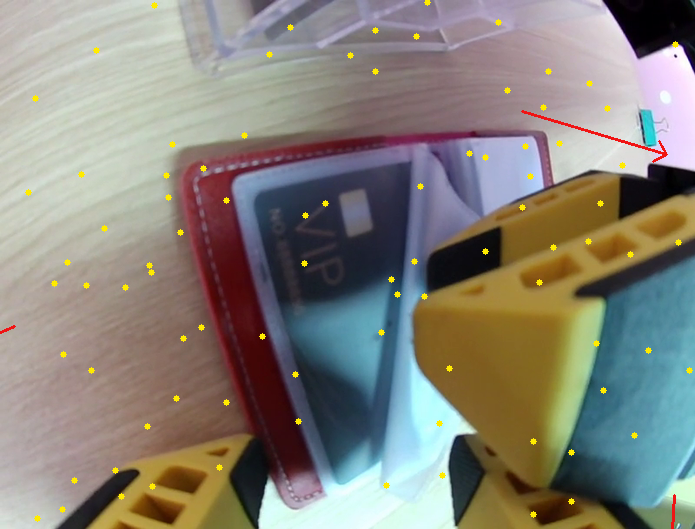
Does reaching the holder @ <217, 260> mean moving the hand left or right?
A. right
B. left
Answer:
B.
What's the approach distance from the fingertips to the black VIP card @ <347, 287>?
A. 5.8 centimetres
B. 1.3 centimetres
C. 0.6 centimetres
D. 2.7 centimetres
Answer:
D.
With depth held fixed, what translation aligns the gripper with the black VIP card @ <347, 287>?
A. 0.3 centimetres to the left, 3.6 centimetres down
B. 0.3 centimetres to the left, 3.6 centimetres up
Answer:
B.
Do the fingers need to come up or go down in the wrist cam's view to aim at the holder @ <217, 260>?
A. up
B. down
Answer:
A.
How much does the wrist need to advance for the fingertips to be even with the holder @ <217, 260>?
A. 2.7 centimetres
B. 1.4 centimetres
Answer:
B.
